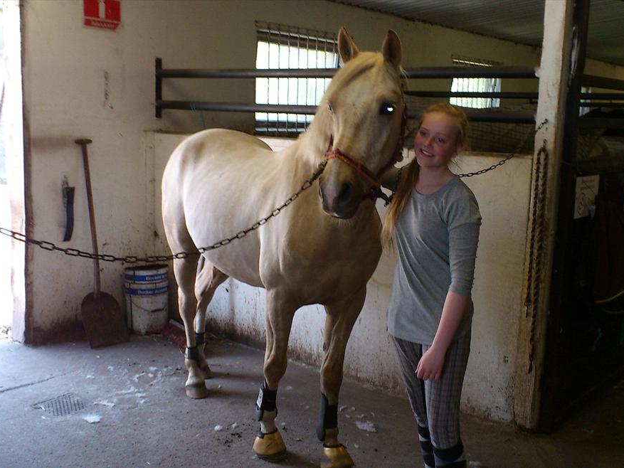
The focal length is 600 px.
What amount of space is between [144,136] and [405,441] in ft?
9.07

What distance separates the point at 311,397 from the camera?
310 cm

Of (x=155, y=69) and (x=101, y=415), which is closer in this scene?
(x=101, y=415)

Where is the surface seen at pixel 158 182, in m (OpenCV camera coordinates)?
(-1.09, -0.37, 4.27)

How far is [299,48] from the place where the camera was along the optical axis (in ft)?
18.5

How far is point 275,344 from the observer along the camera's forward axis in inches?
94.4

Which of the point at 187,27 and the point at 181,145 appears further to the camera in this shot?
the point at 187,27

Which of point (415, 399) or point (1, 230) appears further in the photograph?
point (1, 230)

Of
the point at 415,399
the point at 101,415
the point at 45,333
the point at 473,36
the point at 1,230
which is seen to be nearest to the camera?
the point at 415,399

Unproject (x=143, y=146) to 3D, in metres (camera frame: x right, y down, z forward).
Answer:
(-1.18, -0.61, 4.23)

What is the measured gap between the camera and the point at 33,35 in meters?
3.60

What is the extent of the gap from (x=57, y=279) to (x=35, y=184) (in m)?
0.62

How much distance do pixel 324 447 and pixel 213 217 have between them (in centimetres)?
114

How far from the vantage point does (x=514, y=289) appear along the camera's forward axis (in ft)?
8.76

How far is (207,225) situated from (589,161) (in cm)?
182

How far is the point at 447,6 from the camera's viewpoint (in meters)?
5.94

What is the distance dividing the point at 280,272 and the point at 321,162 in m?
0.50

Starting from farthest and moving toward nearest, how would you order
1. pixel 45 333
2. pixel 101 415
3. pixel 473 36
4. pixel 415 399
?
pixel 473 36
pixel 45 333
pixel 101 415
pixel 415 399

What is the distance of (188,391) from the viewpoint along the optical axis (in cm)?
310

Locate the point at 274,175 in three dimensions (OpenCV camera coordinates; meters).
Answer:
(-0.16, -0.24, 2.49)

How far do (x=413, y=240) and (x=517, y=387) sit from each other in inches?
53.5

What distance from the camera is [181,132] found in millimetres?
4267

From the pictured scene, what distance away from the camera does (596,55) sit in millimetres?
9255
